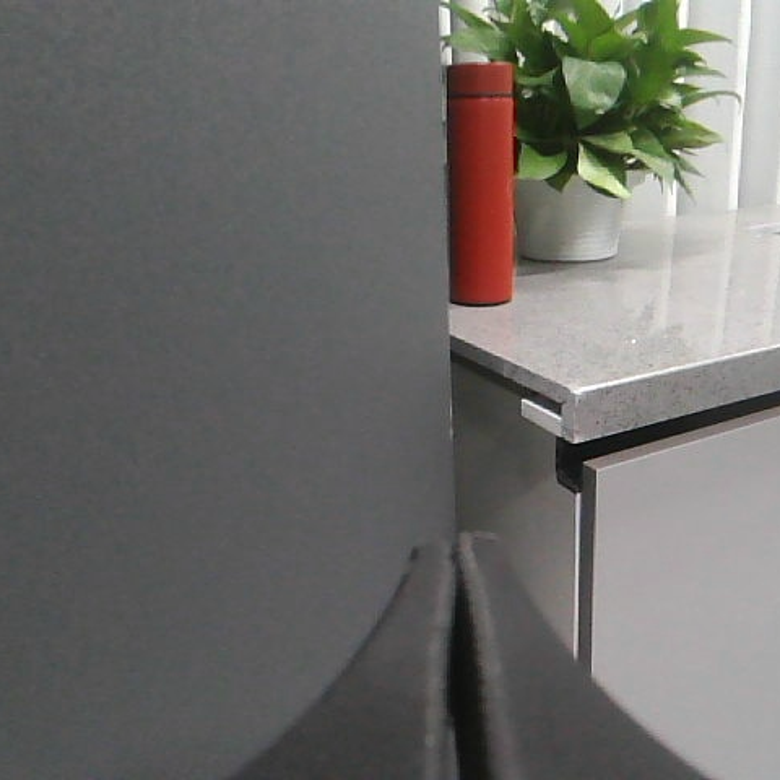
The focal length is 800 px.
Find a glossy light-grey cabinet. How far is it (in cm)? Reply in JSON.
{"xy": [761, 585], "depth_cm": 82.3}
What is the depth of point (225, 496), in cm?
46.1
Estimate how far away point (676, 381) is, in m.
0.691
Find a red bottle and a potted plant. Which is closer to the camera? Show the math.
Red bottle: at (481, 182), depth ≈ 85.4 cm
Potted plant: at (598, 82), depth ≈ 99.3 cm
Comparison: 85.4 < 99.3
Closer to the camera: red bottle
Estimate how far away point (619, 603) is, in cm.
72.4
